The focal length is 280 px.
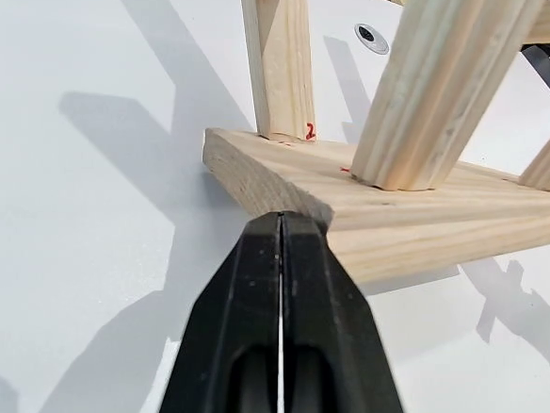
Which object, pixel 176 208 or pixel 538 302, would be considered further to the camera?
pixel 538 302

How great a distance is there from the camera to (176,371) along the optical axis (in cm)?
5.2

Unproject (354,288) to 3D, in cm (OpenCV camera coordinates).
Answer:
(1.8, 1.8, 6.4)

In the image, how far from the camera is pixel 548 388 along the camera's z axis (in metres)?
0.247

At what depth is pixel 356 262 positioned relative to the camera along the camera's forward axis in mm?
90

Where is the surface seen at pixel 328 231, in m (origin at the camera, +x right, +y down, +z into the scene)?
(0.016, 0.007, 0.084)

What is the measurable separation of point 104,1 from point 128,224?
7.93 inches

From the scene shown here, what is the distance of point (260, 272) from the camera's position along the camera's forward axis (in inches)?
2.60

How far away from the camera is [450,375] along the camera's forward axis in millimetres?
211

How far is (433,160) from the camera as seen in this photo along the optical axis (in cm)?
11.0

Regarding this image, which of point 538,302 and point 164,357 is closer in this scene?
point 164,357

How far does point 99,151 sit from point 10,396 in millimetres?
129

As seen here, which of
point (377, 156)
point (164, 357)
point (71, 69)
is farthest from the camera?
point (71, 69)

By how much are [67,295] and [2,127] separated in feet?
0.342

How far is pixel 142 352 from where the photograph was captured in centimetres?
14.2

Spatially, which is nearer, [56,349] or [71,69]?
[56,349]

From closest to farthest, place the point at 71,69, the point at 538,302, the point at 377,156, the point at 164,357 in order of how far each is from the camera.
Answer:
1. the point at 377,156
2. the point at 164,357
3. the point at 71,69
4. the point at 538,302

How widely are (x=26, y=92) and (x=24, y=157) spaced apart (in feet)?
0.159

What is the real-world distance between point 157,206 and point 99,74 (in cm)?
11.0

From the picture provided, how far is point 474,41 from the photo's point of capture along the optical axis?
0.098 m

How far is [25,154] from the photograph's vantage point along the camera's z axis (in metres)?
0.162

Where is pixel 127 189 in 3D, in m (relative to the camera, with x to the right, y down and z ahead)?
(-0.089, -0.010, 0.176)

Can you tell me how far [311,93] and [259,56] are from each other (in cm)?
4.1
